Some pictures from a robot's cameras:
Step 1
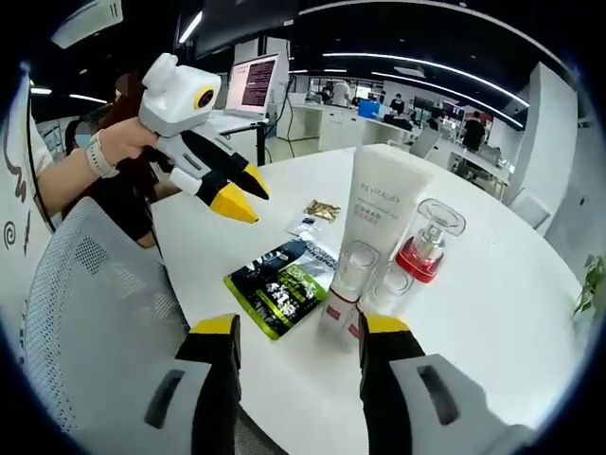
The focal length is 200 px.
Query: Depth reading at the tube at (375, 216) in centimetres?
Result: 14.6
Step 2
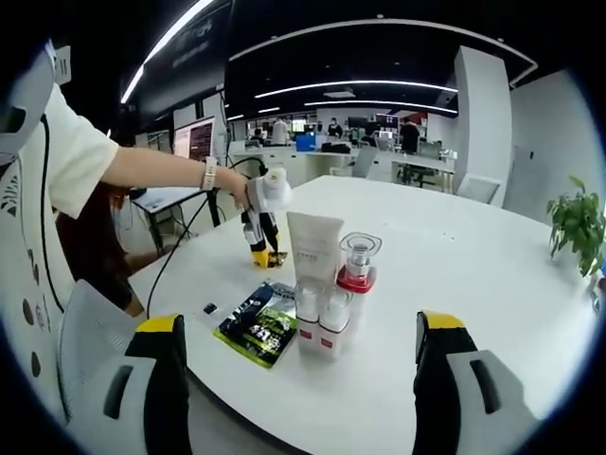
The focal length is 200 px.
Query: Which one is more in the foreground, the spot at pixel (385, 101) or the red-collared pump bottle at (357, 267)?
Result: red-collared pump bottle at (357, 267)
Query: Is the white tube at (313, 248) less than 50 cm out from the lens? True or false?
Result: true
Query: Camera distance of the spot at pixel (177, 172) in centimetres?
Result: 27.8
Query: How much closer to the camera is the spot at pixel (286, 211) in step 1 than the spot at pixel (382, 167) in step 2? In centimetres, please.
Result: 170.4
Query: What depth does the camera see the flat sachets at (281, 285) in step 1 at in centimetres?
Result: 25.6
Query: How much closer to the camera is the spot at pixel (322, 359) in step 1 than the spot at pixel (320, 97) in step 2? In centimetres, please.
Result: 440.6
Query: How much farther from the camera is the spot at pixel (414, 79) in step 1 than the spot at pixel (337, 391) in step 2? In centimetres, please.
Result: 311.9
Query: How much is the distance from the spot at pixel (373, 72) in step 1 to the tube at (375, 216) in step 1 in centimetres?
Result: 570.6
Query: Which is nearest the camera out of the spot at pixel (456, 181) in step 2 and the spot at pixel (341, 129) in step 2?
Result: spot at pixel (456, 181) in step 2
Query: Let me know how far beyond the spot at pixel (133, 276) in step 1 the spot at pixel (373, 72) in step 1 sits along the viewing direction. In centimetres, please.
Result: 355.3
